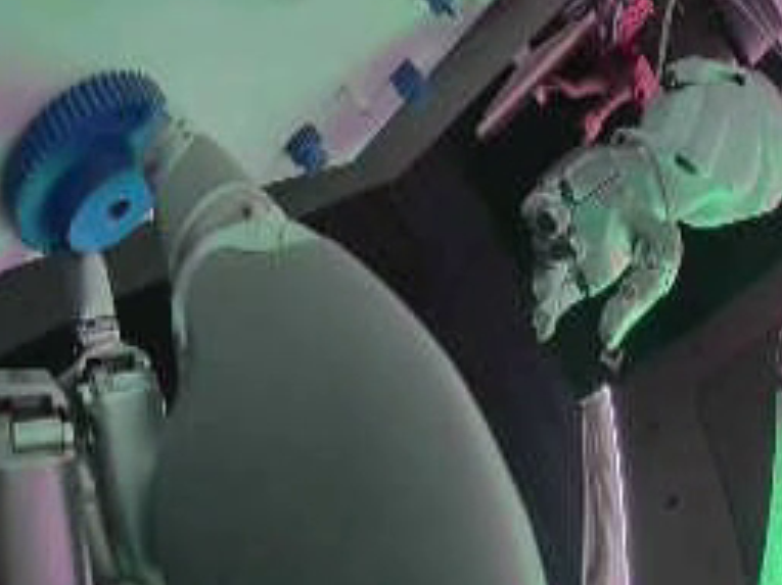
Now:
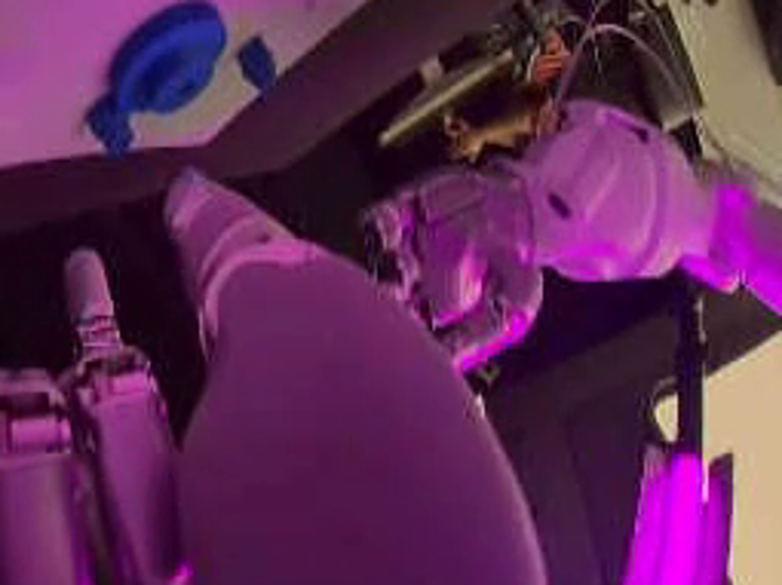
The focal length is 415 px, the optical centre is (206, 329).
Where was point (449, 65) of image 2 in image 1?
[536, 43]
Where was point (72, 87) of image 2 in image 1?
[283, 120]
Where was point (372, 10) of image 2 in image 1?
[488, 17]
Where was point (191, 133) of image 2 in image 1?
[345, 152]
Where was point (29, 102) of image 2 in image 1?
[253, 136]
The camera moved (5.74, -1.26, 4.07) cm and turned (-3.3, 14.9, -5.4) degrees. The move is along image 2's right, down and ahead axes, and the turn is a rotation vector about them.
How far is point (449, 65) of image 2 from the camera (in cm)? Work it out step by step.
In image 1: (536, 43)
Lens distortion: too large to triangulate
Estimated depth ≈ 129.0 cm
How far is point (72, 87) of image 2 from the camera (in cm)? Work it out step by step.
In image 1: (283, 120)
Lens distortion: too large to triangulate
Estimated depth ≈ 17.4 cm
